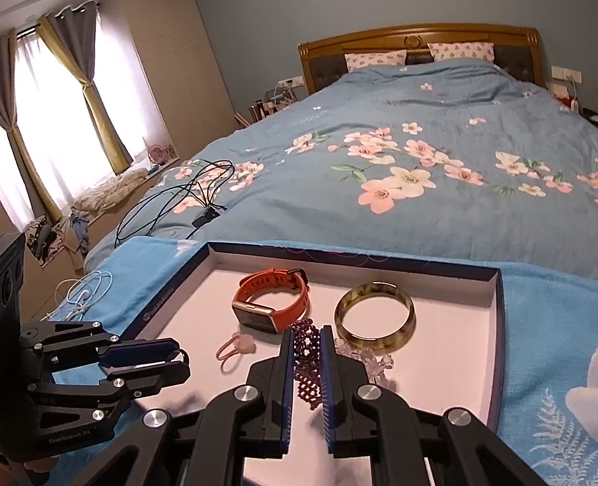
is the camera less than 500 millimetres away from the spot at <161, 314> Yep.
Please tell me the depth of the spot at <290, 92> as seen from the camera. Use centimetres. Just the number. 231.5
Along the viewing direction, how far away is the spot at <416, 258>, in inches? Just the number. 8.5
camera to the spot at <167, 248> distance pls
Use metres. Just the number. 0.410
